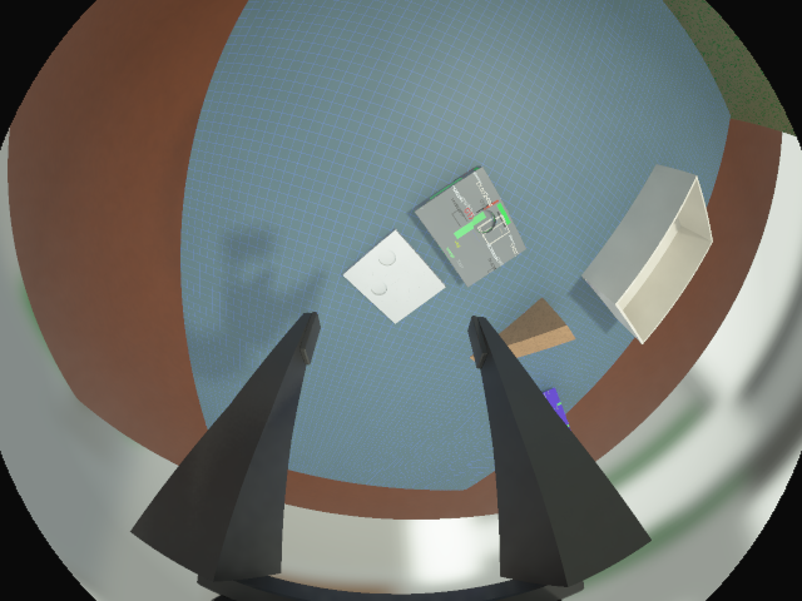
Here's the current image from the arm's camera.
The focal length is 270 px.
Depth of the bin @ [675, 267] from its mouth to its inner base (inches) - 3.5 inches
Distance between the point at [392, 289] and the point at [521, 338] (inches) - 8.5 inches
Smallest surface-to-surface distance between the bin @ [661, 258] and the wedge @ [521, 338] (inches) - 3.2 inches
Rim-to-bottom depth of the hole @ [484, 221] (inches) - 0.3 inches
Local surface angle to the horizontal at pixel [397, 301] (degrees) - 0°
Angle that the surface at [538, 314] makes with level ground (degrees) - 90°
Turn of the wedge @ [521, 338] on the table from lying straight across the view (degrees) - 47°
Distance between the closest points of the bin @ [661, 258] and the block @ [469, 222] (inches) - 5.8 inches
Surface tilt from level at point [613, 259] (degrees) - 90°
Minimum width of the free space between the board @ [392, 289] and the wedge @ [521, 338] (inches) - 5.7 inches
